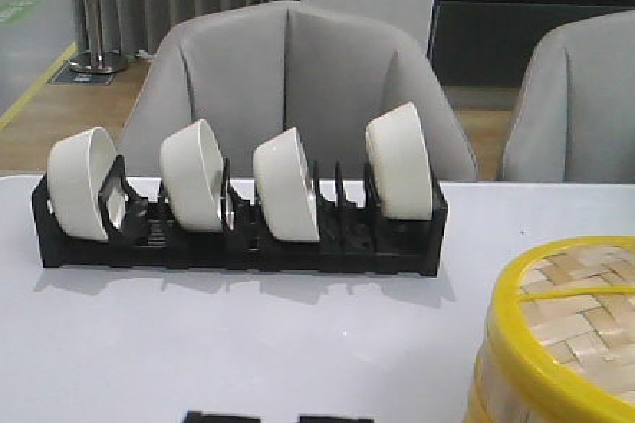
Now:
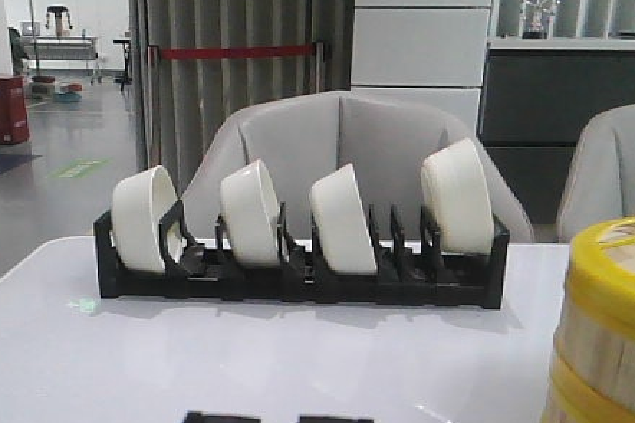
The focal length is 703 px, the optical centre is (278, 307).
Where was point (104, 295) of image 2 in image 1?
[46, 264]
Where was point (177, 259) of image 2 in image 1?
[119, 224]
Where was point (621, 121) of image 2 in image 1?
[573, 39]
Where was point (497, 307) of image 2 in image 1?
[434, 273]
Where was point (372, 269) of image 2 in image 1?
[315, 238]
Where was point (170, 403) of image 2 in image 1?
[118, 407]
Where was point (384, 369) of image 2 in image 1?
[323, 356]
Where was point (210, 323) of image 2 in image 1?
[156, 298]
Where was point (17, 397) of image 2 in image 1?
out of view
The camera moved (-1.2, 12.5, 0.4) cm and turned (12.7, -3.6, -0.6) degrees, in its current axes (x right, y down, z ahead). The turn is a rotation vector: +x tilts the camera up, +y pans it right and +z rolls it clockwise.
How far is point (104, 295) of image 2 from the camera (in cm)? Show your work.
Same point in image 1: (46, 264)
Lens distortion: small
Corrected for the turn = (46, 264) rotated by (-12.7, 3.6, 0.6) degrees = (92, 418)
Parallax in y = 418 - 295 = 123 px
Pixels from centre = 418 - 307 = 111 px
Depth = (focal length · move down - pixels from centre · move ahead) / parallax = (703 · 12.5 - 111 · 0.4) / 123 = (8787.5 - 44.4) / 123 = 8743.1 / 123 = 71.1 cm
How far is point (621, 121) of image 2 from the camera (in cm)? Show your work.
Same point in image 1: (573, 39)
Lens distortion: small
Corrected for the turn = (573, 39) rotated by (-12.7, 3.6, 0.6) degrees = (610, 204)
Parallax in y = 204 - 121 = 83 px
Pixels from centre = 204 - 307 = -103 px
Depth = (focal length · move down - pixels from centre · move ahead) / parallax = (703 · 12.5 - (-103) · 0.4) / 83 = (8787.5 - (-41.2)) / 83 = 8828.7 / 83 = 106.4 cm
